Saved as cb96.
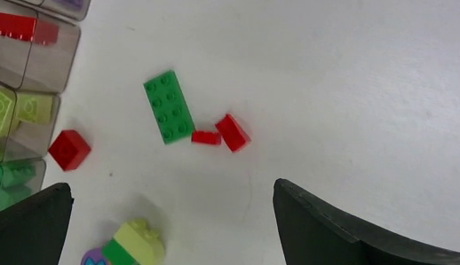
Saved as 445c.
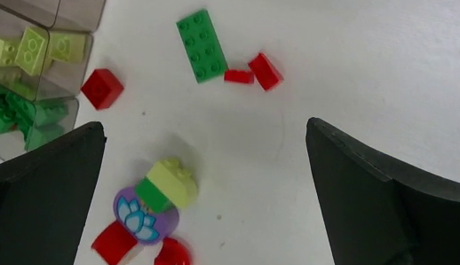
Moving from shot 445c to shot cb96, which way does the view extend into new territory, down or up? up
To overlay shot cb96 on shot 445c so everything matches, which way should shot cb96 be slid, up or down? up
